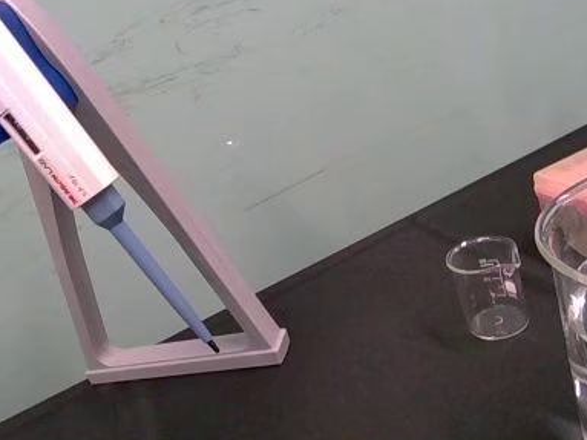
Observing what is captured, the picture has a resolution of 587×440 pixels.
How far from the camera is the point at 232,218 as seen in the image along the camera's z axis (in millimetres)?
723

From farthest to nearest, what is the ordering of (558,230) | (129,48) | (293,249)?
1. (293,249)
2. (129,48)
3. (558,230)

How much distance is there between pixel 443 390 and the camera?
0.304m

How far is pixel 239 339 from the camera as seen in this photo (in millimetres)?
384

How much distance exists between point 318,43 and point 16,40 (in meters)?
0.469

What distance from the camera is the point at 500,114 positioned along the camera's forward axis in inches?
32.58

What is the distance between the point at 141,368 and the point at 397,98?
496 mm

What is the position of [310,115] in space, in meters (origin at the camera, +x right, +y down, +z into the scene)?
(0.018, -0.120, 0.720)

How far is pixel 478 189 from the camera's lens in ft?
1.542

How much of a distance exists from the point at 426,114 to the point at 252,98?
0.234 metres

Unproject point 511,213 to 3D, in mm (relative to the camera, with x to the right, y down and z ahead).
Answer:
(148, -4, 427)

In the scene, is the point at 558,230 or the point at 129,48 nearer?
the point at 558,230

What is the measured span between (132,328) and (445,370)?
1.577 feet

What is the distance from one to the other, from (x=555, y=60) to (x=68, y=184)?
0.738m

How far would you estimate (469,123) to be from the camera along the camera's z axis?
81.3 cm

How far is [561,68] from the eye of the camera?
83.8 centimetres

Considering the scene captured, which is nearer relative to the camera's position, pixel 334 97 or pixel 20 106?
pixel 20 106

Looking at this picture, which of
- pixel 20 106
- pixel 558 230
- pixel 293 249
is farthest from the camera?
pixel 293 249

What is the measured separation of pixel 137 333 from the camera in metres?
0.715

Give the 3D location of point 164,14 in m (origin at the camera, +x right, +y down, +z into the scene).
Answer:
(-0.130, -0.207, 0.617)

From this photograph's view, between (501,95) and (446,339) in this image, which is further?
(501,95)

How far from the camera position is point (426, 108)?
2.554ft

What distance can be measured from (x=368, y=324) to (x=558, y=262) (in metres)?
0.196
